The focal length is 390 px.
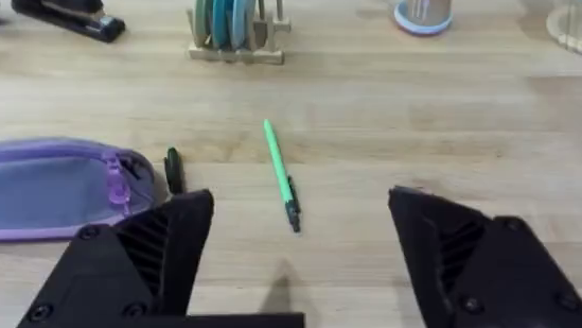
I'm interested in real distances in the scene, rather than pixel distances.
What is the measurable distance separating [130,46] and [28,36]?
6.09 inches

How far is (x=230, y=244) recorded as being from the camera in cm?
38.8

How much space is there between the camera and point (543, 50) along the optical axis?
53.1 cm

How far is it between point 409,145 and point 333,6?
27.0 cm

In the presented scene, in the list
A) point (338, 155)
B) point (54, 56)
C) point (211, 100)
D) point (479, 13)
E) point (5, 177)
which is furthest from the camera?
point (479, 13)

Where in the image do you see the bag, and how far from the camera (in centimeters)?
[40, 190], 34.7 centimeters

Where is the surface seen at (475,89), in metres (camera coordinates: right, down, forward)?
(0.236, -0.095, 0.493)

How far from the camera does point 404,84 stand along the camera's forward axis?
499mm

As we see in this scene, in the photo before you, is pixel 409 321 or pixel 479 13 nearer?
pixel 409 321

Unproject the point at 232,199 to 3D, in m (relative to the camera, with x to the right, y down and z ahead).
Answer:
(-0.062, 0.037, 0.415)

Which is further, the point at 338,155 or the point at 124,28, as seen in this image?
the point at 124,28

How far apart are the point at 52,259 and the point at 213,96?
0.252 metres

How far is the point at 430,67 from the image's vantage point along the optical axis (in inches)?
20.29

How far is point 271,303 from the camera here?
1.173ft

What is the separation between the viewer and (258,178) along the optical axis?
0.427m

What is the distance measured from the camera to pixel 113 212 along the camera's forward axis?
14.75 inches

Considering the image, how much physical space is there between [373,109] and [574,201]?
236 millimetres

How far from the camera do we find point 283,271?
0.373 metres
